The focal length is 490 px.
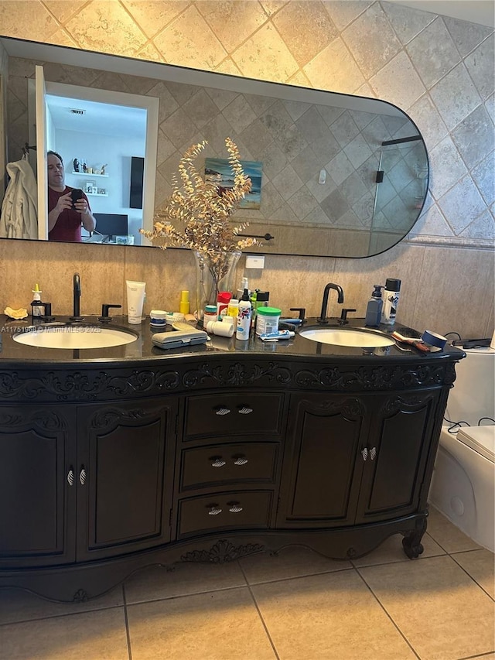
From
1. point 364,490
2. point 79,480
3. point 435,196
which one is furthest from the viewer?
point 435,196

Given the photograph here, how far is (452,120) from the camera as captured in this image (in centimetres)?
227

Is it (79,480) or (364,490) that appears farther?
(364,490)

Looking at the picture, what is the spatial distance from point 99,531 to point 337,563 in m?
1.01

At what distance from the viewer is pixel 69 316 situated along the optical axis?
190cm

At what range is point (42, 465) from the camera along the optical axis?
1.50m

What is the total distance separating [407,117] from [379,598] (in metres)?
2.03

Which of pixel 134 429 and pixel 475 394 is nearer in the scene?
pixel 134 429

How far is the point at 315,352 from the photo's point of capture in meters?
1.72

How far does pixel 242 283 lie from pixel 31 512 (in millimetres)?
1102

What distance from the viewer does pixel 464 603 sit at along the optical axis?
189cm

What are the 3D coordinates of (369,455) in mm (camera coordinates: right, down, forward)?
(467, 480, 1861)

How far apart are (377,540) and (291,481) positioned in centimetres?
50

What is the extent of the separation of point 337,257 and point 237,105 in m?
0.79

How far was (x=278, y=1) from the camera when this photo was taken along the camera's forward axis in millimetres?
1899

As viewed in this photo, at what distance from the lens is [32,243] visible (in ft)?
6.01

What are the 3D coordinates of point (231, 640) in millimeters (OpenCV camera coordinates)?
(-54, 1048, 1641)

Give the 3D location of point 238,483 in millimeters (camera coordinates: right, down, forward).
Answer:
(-33, 561, 1779)

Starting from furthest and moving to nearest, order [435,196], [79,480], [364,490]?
1. [435,196]
2. [364,490]
3. [79,480]

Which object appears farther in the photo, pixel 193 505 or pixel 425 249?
pixel 425 249

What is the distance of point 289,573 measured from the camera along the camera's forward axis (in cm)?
196

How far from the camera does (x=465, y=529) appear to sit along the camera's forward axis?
7.50 feet

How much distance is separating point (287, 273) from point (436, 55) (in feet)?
3.86
